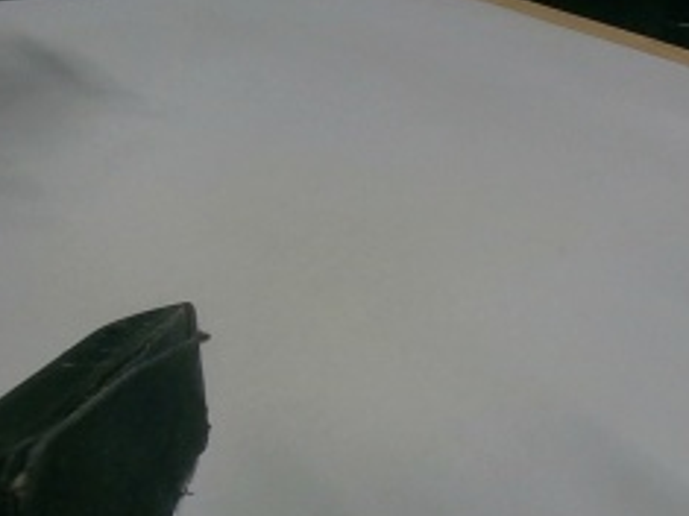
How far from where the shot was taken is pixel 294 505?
16.5cm

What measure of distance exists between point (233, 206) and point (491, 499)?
0.172 metres

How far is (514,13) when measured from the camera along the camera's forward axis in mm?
510

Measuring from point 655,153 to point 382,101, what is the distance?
0.504 ft

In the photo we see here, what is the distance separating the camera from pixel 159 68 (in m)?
0.415

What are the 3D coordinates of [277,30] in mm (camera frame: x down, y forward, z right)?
(-160, 473, -45)

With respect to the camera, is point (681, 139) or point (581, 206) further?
point (681, 139)

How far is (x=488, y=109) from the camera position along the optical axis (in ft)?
1.178

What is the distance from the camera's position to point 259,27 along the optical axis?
0.480m

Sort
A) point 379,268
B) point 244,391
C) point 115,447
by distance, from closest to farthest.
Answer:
1. point 115,447
2. point 244,391
3. point 379,268

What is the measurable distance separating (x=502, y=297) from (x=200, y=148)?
17.5 cm

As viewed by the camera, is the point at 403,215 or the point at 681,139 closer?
the point at 403,215

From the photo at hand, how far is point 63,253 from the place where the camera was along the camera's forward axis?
0.261m

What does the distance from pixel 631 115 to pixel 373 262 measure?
20.3 centimetres

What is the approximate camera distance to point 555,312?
0.219m

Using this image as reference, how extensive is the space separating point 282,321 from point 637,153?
0.208m

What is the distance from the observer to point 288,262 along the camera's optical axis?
250 millimetres

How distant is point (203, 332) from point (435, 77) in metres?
0.250

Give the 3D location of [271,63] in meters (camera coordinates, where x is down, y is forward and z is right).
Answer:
(-0.123, 0.423, -0.044)

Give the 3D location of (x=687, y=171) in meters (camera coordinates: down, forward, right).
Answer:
(-0.044, 0.297, 0.170)

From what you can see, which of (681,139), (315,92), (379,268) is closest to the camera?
(379,268)

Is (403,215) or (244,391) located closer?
(244,391)

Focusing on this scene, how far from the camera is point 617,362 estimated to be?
0.197m
